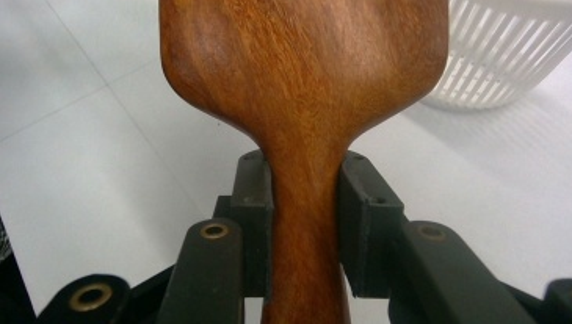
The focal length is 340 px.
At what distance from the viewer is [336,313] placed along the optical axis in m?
0.08

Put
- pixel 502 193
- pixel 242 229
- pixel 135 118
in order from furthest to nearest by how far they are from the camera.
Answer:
pixel 135 118 > pixel 502 193 > pixel 242 229

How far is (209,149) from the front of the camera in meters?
0.25

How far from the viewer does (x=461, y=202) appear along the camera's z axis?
224mm

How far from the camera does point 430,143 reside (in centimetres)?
24.8

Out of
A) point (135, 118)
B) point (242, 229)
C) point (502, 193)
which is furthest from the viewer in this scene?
point (135, 118)

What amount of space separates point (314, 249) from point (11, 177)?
0.26 m

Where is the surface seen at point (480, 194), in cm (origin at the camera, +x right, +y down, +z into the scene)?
(12.6, 2.1, 22.7)

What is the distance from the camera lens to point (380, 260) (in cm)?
7.5

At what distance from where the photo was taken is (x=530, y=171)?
0.23m

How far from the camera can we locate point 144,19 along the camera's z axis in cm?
32.7

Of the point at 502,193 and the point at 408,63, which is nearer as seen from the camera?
the point at 408,63

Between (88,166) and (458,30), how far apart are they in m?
0.26

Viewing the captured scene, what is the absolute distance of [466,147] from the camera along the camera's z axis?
0.805ft

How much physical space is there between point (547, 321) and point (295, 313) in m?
0.05

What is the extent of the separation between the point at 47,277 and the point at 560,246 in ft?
1.01

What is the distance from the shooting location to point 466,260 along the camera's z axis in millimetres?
63

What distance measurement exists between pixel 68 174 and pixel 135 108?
0.07 metres

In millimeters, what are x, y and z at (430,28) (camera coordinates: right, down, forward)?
(36, -33, 86)

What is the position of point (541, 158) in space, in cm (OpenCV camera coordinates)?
(17.4, -0.2, 24.0)

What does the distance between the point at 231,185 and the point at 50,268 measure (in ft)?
0.40

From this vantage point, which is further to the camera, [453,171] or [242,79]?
[453,171]
